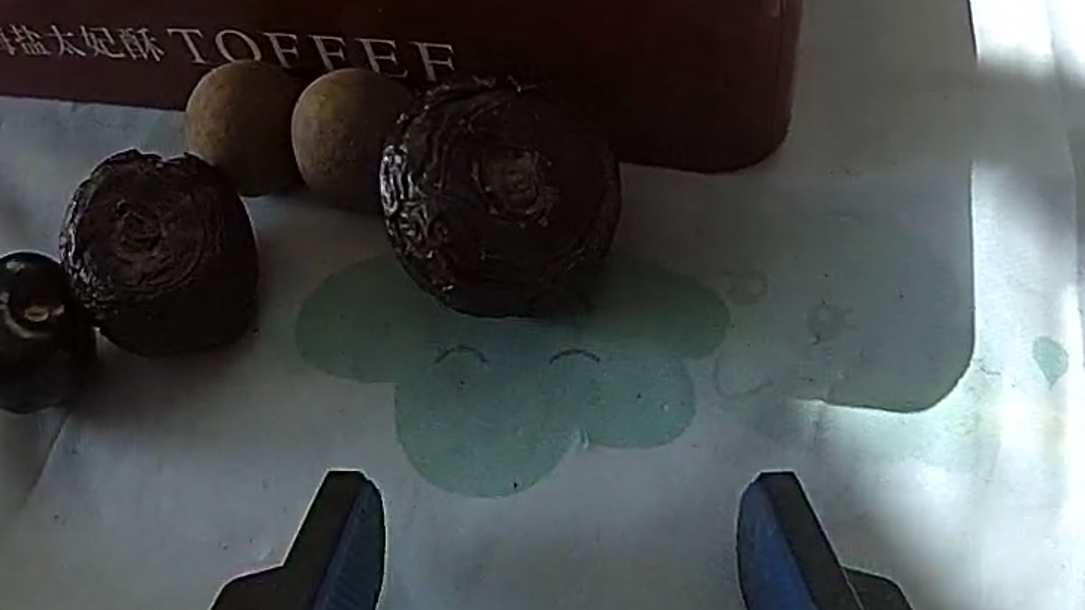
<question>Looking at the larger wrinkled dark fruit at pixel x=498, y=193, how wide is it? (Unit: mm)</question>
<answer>36 mm.</answer>
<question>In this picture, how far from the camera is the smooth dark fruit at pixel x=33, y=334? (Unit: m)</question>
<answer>0.135 m.</answer>
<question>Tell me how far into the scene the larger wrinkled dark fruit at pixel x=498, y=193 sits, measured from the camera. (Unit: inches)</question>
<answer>5.3 in.</answer>
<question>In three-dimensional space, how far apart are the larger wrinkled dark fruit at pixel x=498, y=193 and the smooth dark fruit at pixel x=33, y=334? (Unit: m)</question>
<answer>0.081 m.</answer>
